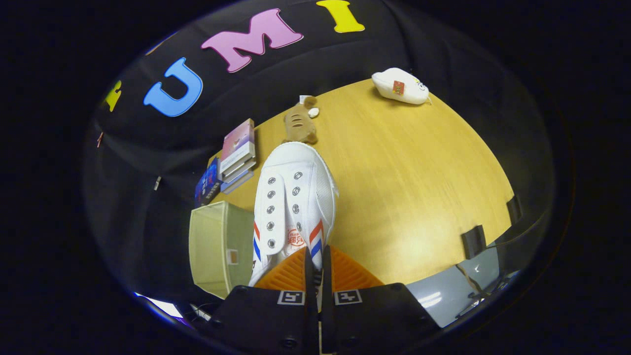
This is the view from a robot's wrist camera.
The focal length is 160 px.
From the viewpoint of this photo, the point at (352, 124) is 49 centimetres away.
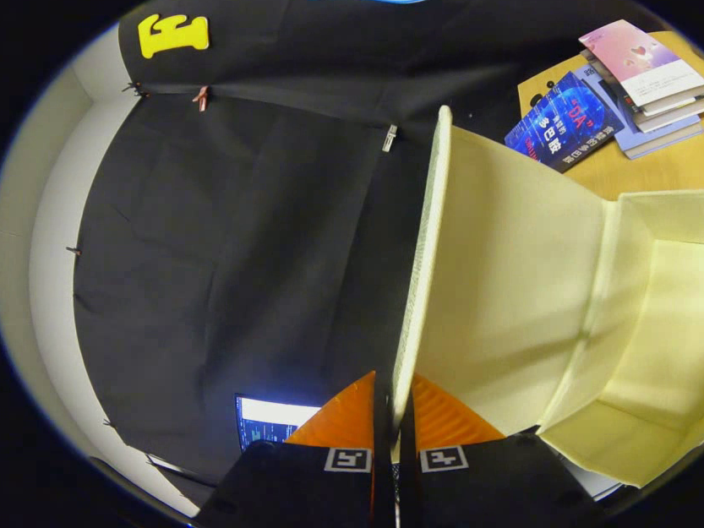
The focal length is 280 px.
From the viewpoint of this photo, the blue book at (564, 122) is 31 centimetres away.
